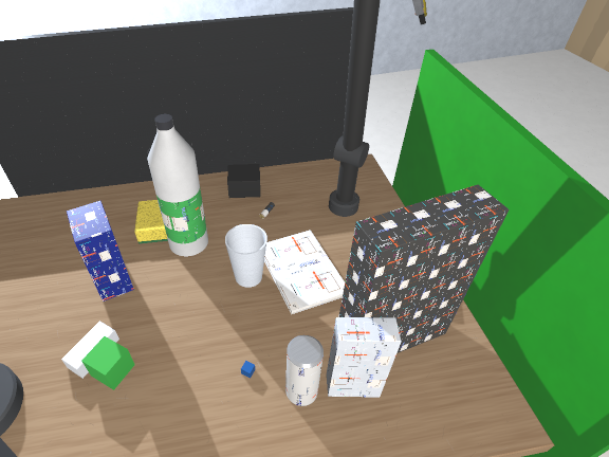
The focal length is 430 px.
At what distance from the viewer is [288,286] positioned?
853mm

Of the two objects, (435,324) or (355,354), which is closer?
(355,354)

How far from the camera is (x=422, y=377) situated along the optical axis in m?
0.747

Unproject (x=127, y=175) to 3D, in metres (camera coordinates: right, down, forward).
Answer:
(-0.557, -0.168, 1.293)

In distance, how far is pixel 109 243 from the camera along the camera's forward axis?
73.5 centimetres

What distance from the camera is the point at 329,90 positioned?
127.5 cm

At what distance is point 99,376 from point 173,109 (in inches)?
30.65

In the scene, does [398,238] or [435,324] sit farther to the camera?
[435,324]

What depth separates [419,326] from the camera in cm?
73.5

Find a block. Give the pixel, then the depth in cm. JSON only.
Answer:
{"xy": [108, 362], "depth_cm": 66.8}

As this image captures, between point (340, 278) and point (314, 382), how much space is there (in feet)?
0.884

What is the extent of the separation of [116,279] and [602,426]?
85.2cm

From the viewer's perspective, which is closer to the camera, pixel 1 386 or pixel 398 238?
pixel 398 238

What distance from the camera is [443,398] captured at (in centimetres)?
72.3

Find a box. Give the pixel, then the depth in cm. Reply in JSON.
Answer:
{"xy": [362, 355], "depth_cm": 62.0}

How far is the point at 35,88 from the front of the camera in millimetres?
1047

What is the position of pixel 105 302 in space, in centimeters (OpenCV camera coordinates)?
(-39.7, 14.6, 81.3)

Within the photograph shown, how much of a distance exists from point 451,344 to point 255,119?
2.716 feet

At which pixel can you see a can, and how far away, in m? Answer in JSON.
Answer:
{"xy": [303, 369], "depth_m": 0.607}

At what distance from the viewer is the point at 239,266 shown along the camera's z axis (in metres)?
0.805
